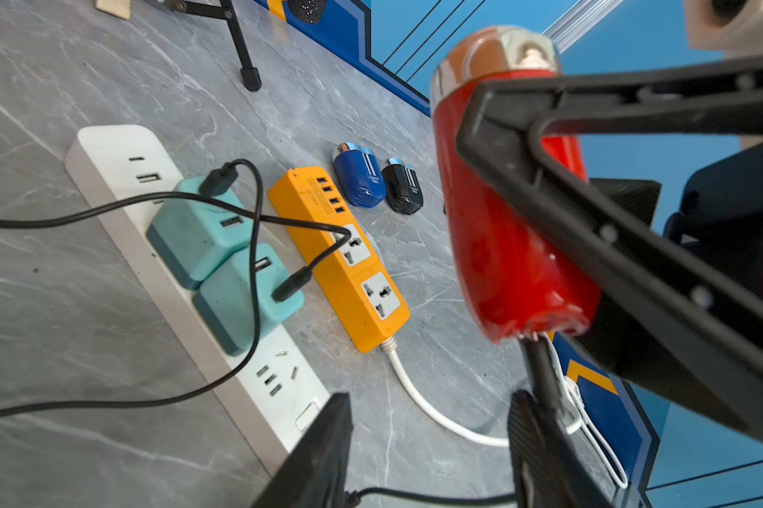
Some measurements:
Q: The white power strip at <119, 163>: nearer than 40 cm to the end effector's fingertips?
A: yes
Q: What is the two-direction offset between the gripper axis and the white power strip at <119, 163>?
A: left by 18.0 cm, up by 2.0 cm
